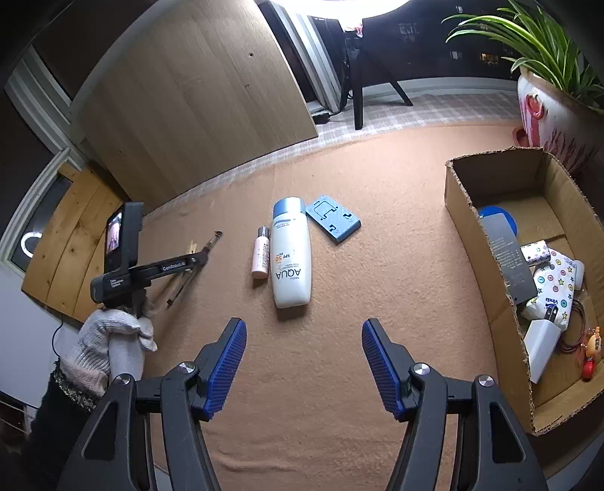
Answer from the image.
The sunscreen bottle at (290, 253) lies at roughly 25.1 centimetres from the camera.
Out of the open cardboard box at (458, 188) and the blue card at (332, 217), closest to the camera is the open cardboard box.
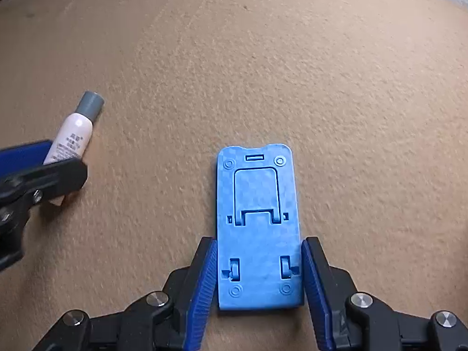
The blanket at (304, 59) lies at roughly 16.5 centimetres from the camera.
